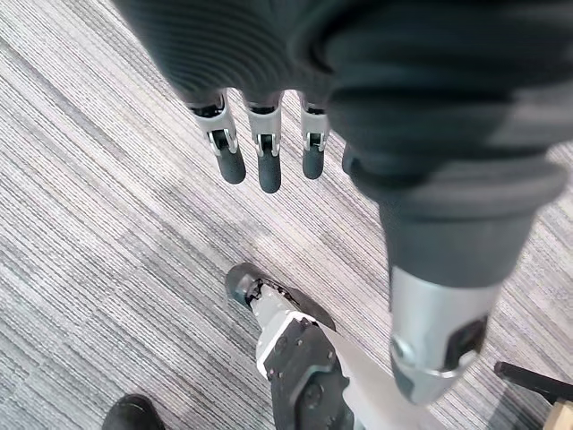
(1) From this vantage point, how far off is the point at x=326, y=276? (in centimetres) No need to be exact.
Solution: 45 centimetres
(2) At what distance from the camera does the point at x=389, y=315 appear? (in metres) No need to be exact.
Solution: 0.46 metres
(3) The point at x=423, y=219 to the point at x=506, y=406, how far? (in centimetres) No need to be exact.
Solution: 64 centimetres
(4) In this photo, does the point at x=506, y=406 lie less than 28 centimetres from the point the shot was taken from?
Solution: no
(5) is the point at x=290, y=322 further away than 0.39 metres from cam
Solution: no
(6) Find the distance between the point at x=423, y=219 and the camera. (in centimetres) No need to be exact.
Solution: 6 centimetres
